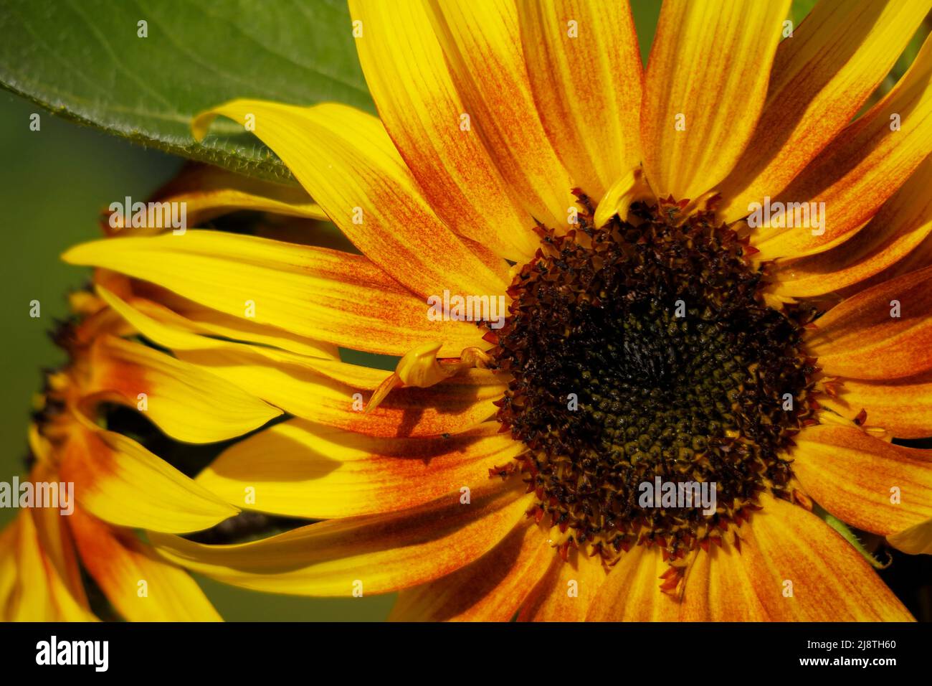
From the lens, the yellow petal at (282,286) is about 9.5 inches away.
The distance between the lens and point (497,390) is 9.9 inches.
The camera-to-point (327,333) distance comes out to 9.5 inches.
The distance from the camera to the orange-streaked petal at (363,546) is 9.7 inches.
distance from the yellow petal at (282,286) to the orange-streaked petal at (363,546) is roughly 1.7 inches
